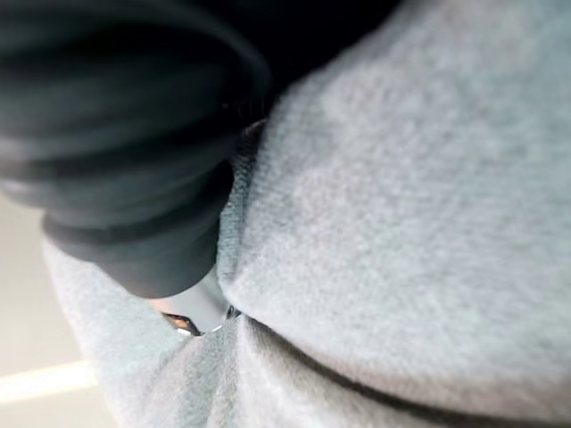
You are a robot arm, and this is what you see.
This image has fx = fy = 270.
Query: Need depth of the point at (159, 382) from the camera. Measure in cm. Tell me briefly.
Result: The point at (159, 382) sits 11.2 cm from the camera.
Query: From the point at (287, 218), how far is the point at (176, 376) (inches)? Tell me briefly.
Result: Straight-line distance, the point at (287, 218) to the point at (176, 376): 3.4 in.
